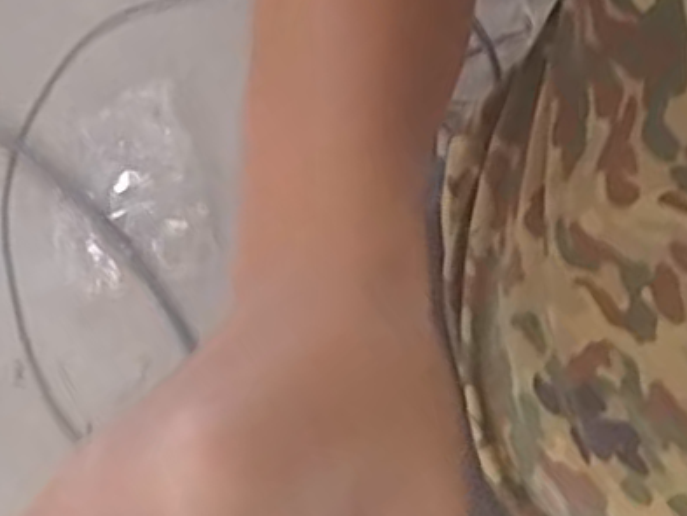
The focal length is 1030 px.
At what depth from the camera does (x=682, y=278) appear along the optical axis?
0.322m

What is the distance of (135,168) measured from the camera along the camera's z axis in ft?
5.014

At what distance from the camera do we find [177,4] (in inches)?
66.52

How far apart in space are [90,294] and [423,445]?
127.4cm

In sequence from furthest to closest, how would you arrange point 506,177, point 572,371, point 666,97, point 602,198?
1. point 506,177
2. point 572,371
3. point 602,198
4. point 666,97

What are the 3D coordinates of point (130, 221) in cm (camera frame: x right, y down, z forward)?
(-30.2, -5.2, 148.5)

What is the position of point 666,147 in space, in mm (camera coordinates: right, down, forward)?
(93, -31, 291)

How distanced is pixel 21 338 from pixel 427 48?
3.824 feet

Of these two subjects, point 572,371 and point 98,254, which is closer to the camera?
point 572,371

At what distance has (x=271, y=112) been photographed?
1.069 ft

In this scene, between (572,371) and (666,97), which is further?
(572,371)

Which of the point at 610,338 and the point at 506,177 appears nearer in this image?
the point at 610,338

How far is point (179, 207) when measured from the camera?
1503 mm

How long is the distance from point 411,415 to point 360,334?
0.022m

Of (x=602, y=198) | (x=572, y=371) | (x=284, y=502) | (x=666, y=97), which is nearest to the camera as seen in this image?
(x=284, y=502)

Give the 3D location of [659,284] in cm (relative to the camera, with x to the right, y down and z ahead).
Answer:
(10.3, 0.9, 33.0)

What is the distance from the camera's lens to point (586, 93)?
35.2cm

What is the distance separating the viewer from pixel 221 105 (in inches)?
62.31

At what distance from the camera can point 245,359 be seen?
223 millimetres

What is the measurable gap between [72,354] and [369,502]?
125.4 cm

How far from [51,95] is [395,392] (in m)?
1.470

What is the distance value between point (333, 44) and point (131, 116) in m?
1.280

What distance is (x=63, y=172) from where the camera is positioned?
1.518 meters
